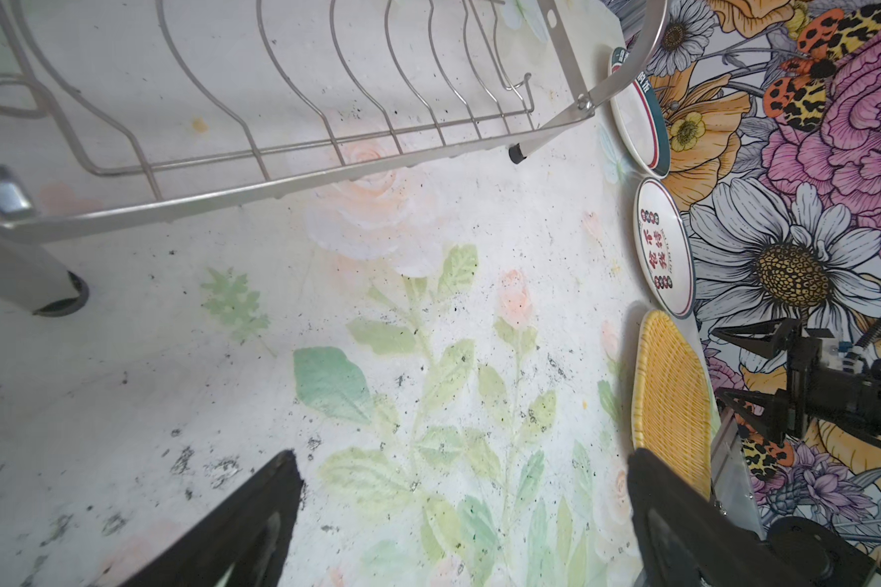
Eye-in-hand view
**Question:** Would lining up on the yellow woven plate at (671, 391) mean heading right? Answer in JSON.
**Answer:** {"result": true}

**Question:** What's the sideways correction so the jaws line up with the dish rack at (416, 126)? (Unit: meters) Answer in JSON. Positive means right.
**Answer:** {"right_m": -0.038}

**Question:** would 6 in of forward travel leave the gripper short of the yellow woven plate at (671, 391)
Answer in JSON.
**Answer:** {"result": true}

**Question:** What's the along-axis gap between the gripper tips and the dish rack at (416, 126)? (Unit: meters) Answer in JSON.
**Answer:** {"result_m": 0.210}

